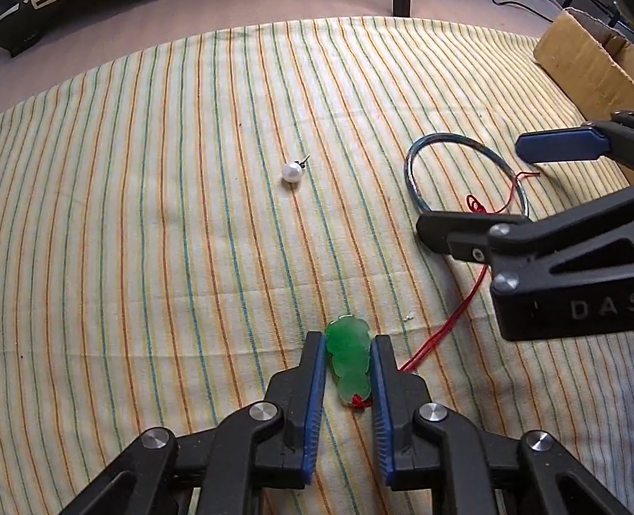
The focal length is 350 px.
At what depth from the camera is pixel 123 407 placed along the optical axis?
0.104 m

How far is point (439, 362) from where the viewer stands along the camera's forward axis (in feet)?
0.407

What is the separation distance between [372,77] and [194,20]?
14.5cm

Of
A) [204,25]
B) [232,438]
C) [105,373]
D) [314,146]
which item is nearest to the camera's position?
[232,438]

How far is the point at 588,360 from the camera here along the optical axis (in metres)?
0.130

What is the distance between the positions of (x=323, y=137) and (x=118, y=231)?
10.4 centimetres

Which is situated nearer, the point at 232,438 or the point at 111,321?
the point at 232,438

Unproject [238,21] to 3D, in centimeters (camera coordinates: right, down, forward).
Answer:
(-6.0, -17.0, 20.9)

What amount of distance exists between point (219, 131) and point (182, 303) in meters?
0.085

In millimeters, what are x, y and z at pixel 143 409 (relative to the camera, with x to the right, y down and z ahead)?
(-62, 53, 105)

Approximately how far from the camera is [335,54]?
19.4 cm

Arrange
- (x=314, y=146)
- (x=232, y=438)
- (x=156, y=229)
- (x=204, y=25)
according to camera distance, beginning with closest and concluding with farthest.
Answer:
1. (x=232, y=438)
2. (x=156, y=229)
3. (x=314, y=146)
4. (x=204, y=25)

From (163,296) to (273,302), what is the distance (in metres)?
0.042

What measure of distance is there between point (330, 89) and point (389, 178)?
0.066 meters

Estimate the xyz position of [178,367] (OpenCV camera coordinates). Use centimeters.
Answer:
(-4.9, 3.9, 11.3)

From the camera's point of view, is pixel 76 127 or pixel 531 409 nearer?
pixel 531 409

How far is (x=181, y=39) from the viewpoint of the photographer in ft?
0.615

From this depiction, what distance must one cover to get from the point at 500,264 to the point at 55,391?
16.4cm

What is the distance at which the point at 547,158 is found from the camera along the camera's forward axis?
0.532ft

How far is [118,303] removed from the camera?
11.9 cm

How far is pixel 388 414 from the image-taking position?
0.073m

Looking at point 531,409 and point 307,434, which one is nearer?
point 307,434

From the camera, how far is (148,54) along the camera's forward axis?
0.587 feet
